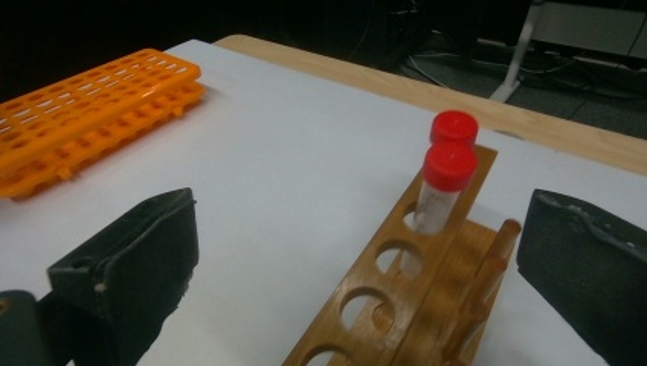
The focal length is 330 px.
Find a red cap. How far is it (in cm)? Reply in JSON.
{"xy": [450, 157], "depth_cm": 13.6}
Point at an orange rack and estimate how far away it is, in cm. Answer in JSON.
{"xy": [77, 118], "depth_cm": 34.2}
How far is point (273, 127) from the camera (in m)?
0.389
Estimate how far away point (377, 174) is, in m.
0.321
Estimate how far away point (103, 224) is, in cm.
29.6
